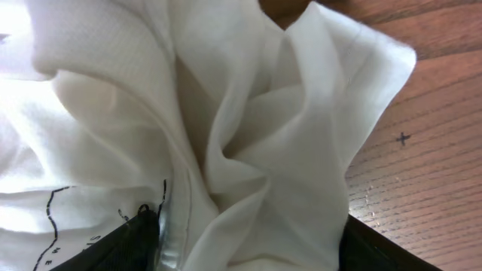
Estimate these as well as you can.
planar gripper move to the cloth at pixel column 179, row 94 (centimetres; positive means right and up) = [-2, +5]
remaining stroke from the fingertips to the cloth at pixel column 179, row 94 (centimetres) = 2
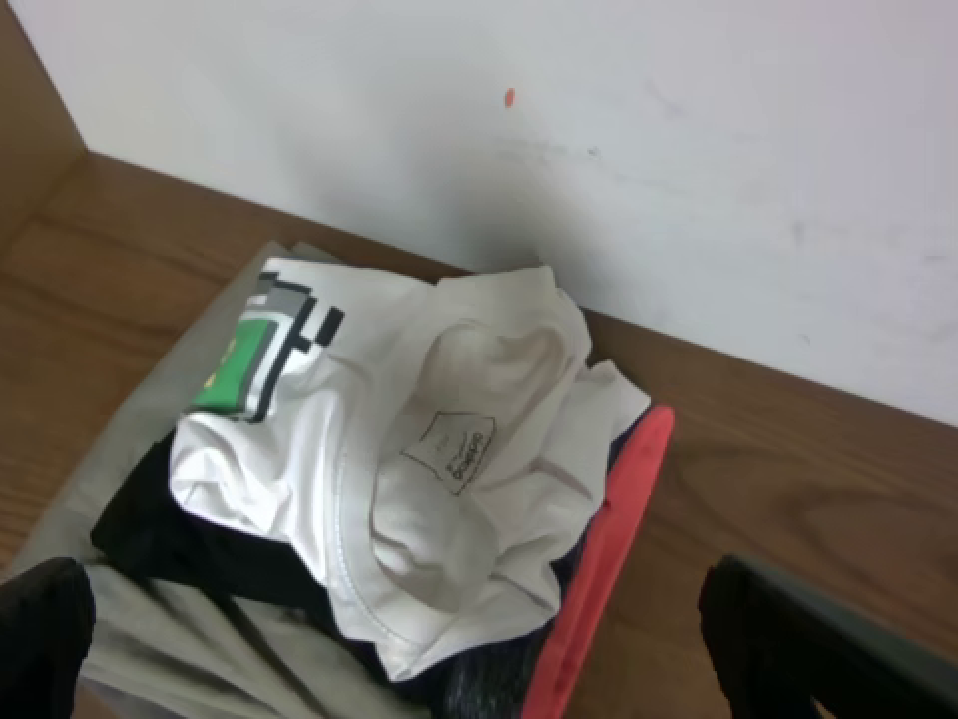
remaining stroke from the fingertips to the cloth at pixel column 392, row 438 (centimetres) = 22
